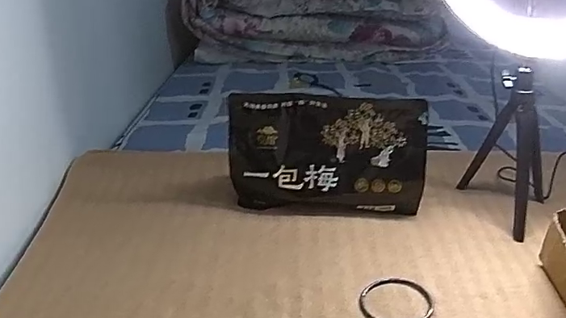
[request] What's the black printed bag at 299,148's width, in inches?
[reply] Maybe 5.2in.
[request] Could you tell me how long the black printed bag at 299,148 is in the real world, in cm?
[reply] It's about 23.6cm long.
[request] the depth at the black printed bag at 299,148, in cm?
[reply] It's about 58.2cm away.
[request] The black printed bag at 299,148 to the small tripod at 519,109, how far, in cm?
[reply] It comes to 27.6cm.
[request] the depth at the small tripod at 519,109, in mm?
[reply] 526mm, roughly.
